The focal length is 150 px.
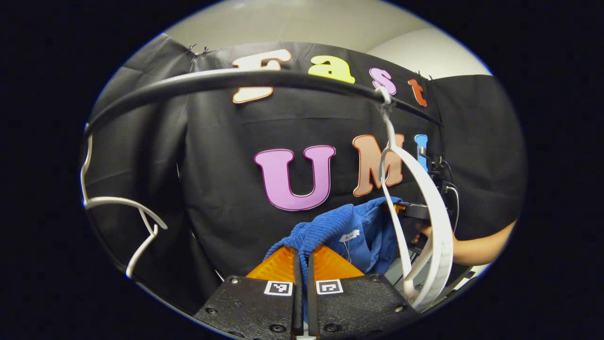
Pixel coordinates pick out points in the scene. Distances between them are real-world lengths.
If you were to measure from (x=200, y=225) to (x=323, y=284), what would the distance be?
0.621 meters

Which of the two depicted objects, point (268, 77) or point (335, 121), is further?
point (335, 121)

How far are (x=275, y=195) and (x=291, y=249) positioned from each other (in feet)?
1.521

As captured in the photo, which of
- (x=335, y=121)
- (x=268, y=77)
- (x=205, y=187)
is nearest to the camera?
(x=268, y=77)

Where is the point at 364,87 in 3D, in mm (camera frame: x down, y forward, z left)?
(-101, 122, -65)

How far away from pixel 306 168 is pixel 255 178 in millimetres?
203

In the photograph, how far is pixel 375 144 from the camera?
2.035ft

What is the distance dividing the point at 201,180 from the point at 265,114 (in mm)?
372

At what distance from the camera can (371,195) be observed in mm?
655

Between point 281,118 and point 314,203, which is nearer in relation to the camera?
point 281,118

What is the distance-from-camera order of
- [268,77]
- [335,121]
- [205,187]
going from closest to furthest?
[268,77]
[205,187]
[335,121]

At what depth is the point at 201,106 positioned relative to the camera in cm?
45.4

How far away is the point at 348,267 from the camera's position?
8.4 cm

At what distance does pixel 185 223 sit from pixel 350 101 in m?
0.909

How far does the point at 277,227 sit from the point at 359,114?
659 mm

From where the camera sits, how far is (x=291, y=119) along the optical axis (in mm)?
539

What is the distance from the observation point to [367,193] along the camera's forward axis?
64.4cm

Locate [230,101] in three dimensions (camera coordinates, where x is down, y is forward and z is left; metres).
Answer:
(-0.322, 0.486, 0.285)

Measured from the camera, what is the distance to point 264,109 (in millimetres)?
513

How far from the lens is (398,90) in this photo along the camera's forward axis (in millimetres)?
653

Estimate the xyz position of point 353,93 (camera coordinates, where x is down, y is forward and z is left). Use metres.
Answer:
(-0.088, 0.121, -0.050)

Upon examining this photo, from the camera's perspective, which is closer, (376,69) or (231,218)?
(231,218)

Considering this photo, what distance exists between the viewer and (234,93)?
0.483 meters
